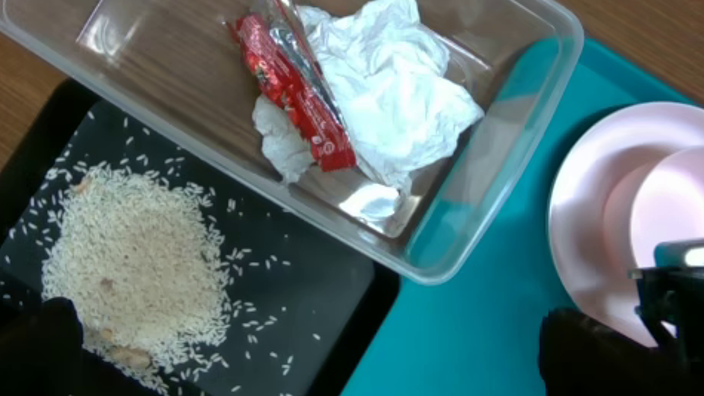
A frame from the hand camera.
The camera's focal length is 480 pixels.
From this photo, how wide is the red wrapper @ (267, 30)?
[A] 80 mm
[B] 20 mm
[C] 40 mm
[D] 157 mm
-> [C] 40 mm
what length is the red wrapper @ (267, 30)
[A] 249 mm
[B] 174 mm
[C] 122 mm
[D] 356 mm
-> [C] 122 mm
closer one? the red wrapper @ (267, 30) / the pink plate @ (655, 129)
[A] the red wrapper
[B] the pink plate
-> [A] the red wrapper
